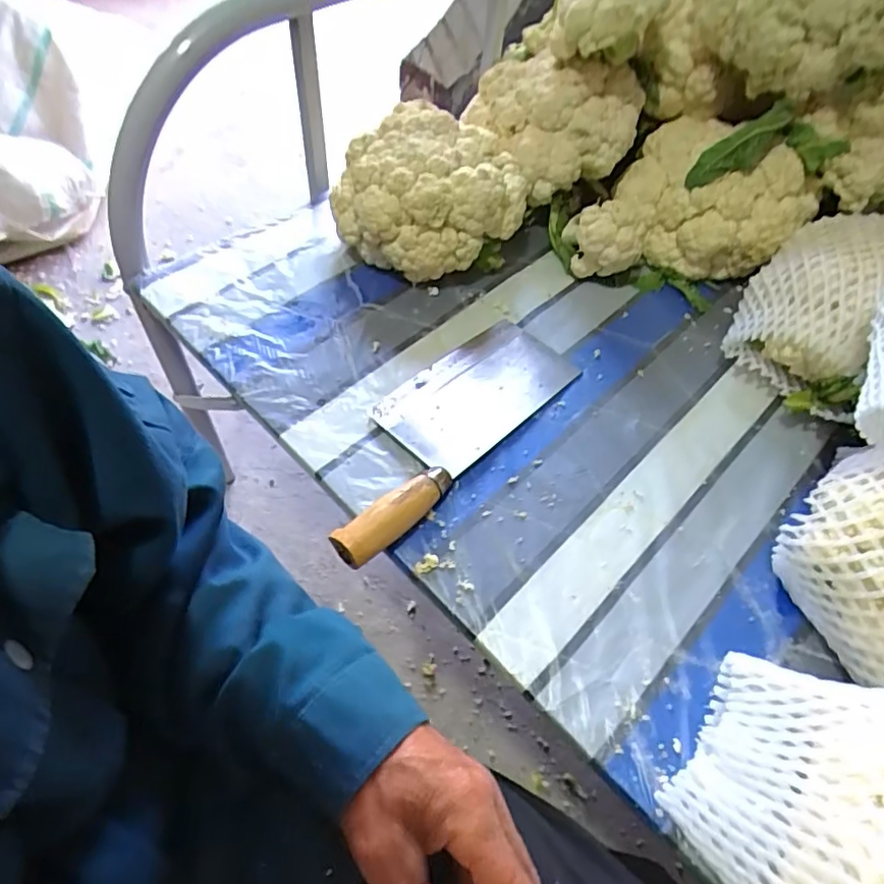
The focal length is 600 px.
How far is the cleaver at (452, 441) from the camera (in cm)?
49.1
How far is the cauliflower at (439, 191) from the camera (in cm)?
58.8
